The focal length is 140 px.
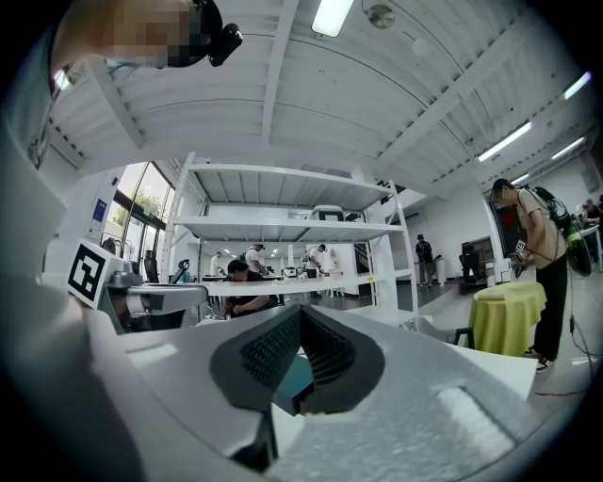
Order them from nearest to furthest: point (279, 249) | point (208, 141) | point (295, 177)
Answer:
point (295, 177) < point (208, 141) < point (279, 249)

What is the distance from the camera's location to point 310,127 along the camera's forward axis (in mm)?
1583

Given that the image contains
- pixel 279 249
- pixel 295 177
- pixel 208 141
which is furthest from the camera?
pixel 279 249

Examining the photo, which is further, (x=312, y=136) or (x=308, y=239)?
(x=312, y=136)

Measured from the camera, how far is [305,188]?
1250mm

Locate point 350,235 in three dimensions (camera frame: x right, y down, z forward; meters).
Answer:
(0.481, 0.001, 1.365)

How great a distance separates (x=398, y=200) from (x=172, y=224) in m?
1.91

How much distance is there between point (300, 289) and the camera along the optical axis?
2.681 feet

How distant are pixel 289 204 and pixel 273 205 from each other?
0.590ft

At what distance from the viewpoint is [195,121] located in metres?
1.23

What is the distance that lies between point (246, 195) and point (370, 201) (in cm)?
137.9

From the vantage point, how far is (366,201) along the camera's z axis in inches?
61.73

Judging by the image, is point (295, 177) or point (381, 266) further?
point (381, 266)

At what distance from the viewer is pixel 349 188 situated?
1287 millimetres

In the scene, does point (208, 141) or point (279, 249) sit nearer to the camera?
point (208, 141)

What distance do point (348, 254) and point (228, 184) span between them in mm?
3432

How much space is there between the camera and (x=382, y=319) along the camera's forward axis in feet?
3.46

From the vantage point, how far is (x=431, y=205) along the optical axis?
3362 mm

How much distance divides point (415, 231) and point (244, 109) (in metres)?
5.26

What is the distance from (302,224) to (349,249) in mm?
3131

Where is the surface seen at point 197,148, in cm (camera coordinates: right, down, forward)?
(-144.9, -122.0, 153.2)

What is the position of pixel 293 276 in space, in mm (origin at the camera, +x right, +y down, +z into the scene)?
(-349, 1781, 6079)

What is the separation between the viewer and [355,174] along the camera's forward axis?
2007mm
